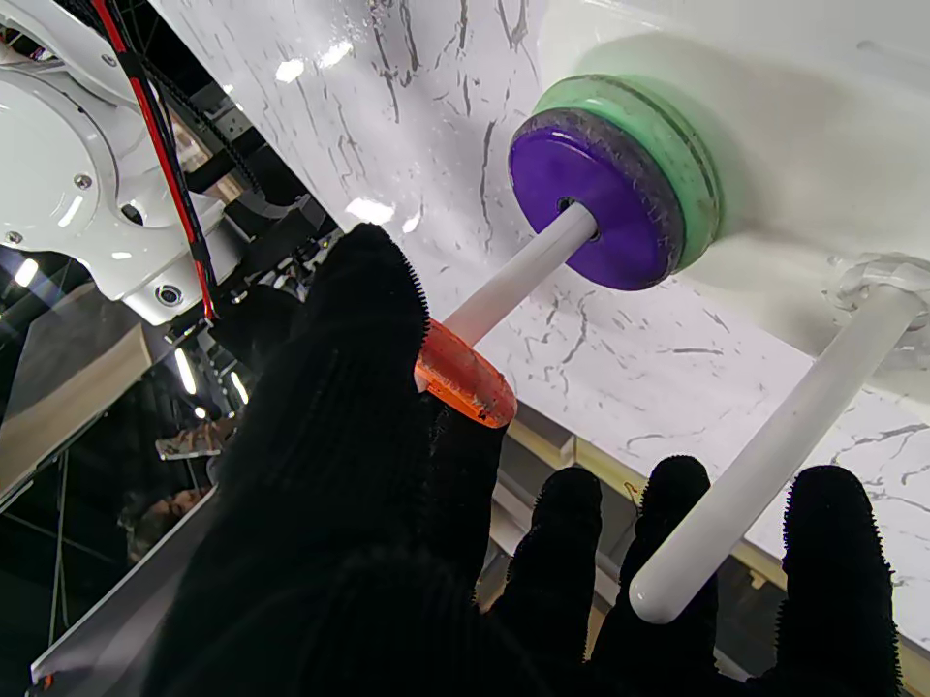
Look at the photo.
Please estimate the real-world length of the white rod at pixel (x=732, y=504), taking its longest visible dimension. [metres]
0.086
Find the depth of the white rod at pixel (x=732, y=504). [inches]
3.9
